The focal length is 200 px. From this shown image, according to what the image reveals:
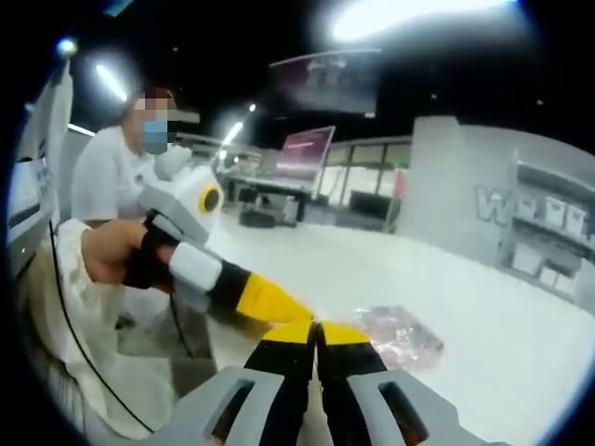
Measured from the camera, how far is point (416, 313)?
21.0cm

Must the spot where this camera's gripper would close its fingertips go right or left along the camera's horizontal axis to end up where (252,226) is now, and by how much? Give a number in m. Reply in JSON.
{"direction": "left", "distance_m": 0.160}

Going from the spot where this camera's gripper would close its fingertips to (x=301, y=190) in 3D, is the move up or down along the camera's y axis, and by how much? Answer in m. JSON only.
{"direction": "up", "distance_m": 0.192}

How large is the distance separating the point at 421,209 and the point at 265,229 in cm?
282.8

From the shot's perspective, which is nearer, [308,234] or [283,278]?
[283,278]

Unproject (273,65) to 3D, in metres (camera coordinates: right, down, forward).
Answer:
(-0.187, -0.851, 0.737)

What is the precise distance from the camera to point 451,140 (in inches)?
86.19

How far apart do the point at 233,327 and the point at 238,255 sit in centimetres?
17.2

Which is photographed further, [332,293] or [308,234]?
[308,234]

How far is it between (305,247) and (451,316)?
0.310m

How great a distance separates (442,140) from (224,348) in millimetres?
3390

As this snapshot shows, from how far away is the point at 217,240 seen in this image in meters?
0.330

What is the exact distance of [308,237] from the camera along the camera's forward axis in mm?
524

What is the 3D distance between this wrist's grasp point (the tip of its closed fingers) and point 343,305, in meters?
0.093

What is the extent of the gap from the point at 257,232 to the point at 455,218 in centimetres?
273.1

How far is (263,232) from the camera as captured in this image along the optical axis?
0.464 m

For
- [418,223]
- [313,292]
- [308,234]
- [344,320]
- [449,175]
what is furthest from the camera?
[418,223]

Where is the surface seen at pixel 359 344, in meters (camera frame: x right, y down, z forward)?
(0.023, 0.053, 0.080)

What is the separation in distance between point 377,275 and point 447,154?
9.818 feet

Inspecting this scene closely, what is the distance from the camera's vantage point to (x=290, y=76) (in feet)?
2.304

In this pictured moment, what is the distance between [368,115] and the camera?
57.7 centimetres

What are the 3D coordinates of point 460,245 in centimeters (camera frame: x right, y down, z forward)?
(201.9, 20.4, 207.9)

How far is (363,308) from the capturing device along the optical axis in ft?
0.685

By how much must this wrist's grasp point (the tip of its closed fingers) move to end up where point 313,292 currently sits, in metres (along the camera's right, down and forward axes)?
(-0.007, 0.019, 0.103)

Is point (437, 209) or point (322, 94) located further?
point (437, 209)

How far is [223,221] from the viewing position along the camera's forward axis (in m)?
0.482

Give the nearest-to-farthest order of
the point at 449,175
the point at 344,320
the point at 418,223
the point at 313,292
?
the point at 344,320, the point at 313,292, the point at 449,175, the point at 418,223
